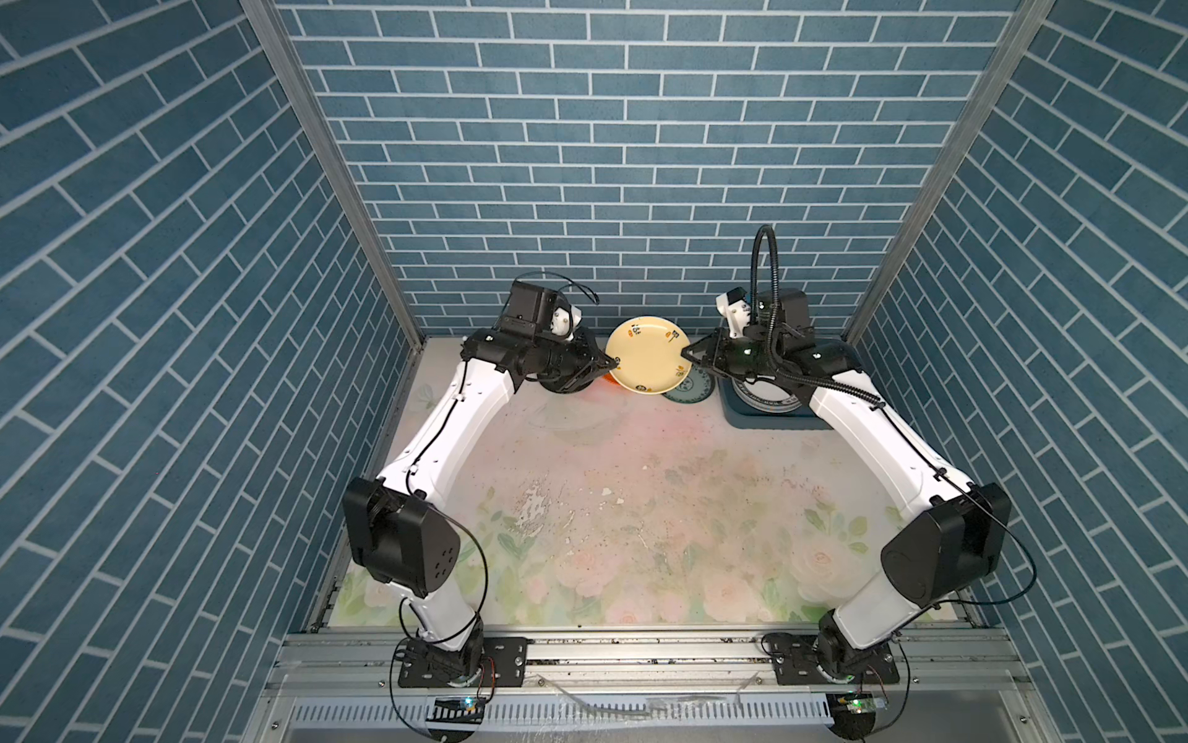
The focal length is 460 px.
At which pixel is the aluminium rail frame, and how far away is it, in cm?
(985, 690), 72.8 cm
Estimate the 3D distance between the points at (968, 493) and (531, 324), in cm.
53.2
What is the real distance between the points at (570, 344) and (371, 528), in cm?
36.2
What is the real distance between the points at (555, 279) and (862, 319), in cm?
81.2
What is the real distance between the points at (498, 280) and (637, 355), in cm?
52.1
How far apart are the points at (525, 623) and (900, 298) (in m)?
1.07
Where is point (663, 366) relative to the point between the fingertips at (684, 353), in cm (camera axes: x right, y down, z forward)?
-3.7, 2.4, 0.0
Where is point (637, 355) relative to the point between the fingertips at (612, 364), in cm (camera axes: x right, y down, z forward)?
4.4, -1.6, 0.8
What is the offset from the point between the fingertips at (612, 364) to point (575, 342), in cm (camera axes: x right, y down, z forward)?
-5.8, -3.2, -7.7
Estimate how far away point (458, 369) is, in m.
0.55
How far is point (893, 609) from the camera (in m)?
0.54
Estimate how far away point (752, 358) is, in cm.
69.0
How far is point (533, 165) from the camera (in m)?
0.93
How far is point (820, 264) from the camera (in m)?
1.11
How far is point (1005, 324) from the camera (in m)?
0.78
